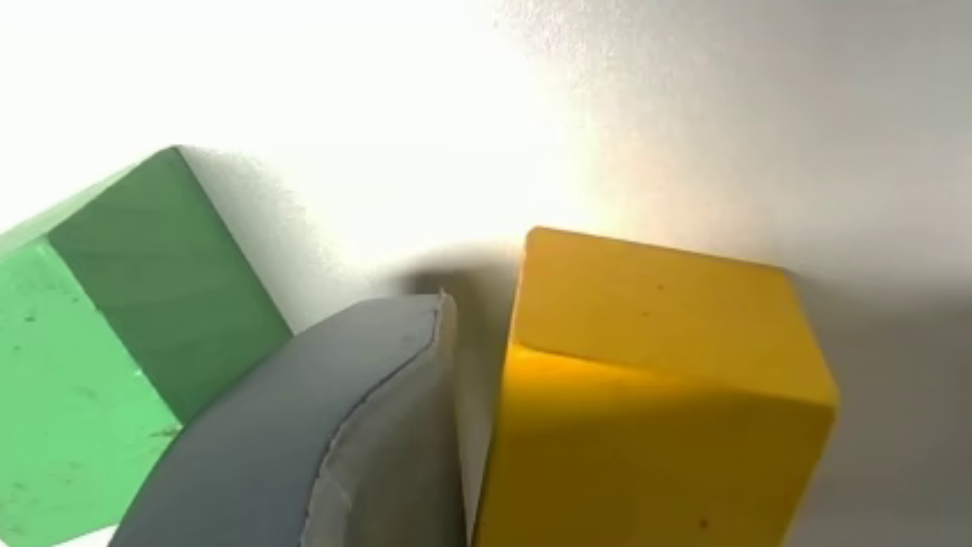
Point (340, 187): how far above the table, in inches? 0
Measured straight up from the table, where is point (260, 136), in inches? 0
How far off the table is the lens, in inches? 5
